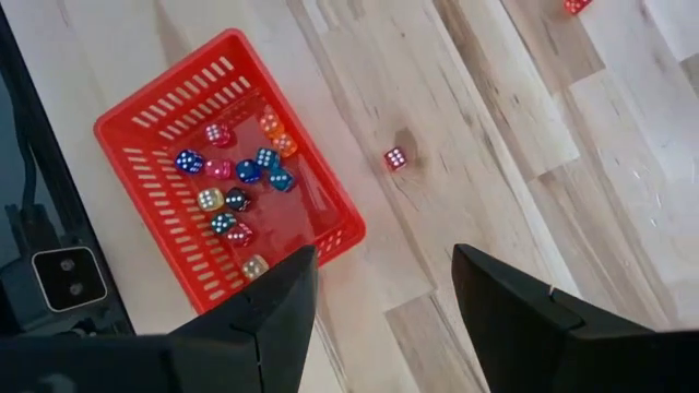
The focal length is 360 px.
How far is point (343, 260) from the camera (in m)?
0.264
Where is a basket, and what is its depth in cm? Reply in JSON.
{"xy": [220, 87], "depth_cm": 25.1}
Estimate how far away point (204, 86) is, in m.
0.242
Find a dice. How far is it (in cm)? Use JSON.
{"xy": [190, 159], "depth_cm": 26.0}
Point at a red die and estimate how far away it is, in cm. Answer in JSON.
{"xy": [394, 157], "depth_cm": 25.0}
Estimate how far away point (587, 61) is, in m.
0.255
